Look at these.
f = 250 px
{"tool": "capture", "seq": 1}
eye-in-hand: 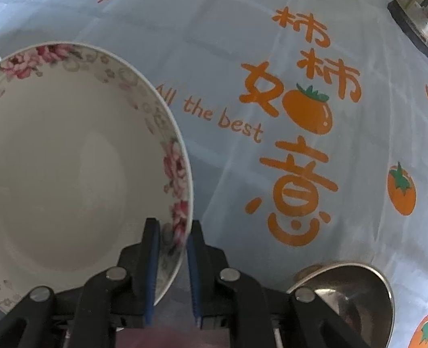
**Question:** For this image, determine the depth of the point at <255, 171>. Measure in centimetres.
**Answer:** 19.9

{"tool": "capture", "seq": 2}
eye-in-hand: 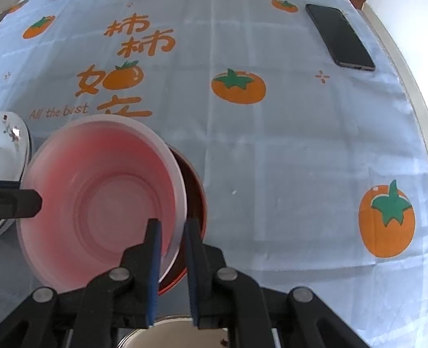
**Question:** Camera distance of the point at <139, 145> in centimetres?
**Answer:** 15.5

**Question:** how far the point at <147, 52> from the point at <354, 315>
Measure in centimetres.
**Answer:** 39.9

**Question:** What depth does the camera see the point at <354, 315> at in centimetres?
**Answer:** 18.1

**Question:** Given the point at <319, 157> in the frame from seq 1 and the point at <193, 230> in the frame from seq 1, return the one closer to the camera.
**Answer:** point at <193, 230> in the frame from seq 1

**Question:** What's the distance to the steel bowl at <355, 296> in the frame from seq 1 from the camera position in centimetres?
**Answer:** 14.0

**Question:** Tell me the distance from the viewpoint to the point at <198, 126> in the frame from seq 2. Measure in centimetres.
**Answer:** 25.6

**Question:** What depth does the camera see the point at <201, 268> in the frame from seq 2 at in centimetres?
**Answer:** 8.6

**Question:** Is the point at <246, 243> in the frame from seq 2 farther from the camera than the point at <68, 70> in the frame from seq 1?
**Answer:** Yes.

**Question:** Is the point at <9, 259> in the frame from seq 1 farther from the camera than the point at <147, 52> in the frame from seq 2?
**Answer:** No.

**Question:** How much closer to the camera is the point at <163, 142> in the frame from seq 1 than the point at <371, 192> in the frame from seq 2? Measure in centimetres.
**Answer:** 10.7

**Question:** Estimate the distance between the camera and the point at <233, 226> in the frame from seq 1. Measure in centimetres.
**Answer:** 18.5

